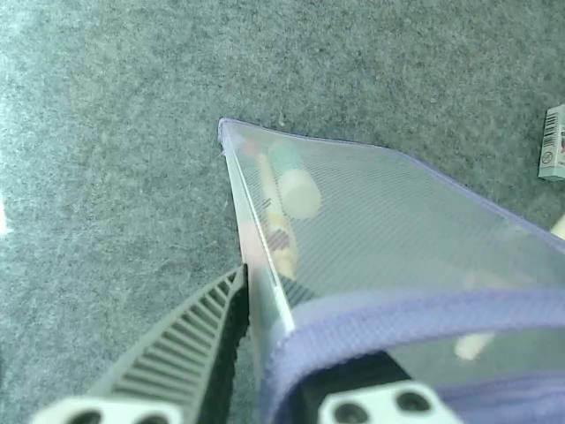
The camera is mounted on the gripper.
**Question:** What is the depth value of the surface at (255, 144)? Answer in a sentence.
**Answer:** Along the camera's viewing axis, the surface at (255, 144) is 227 mm out.

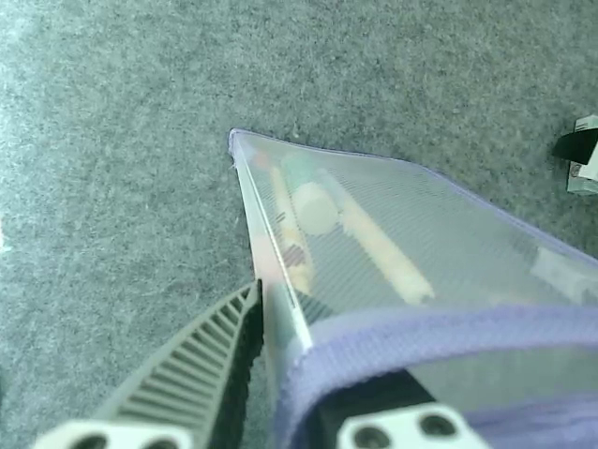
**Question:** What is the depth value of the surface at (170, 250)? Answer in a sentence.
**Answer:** Along the camera's viewing axis, the surface at (170, 250) is 287 mm out.

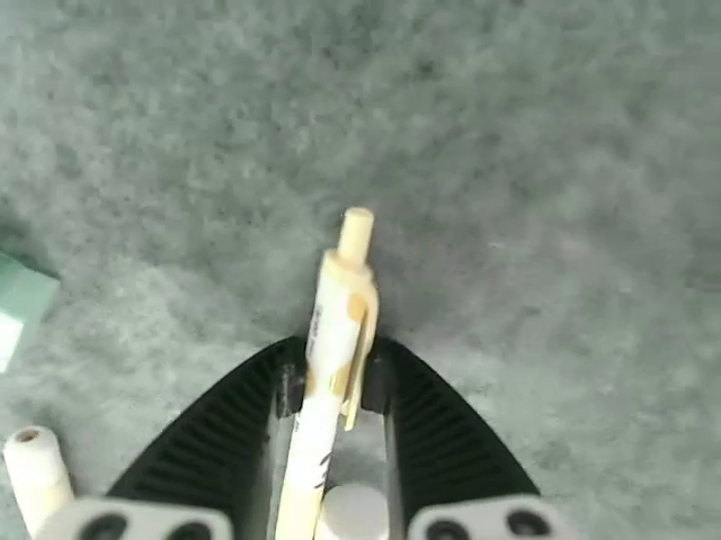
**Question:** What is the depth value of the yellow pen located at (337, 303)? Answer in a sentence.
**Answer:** Along the camera's viewing axis, the yellow pen located at (337, 303) is 115 mm out.

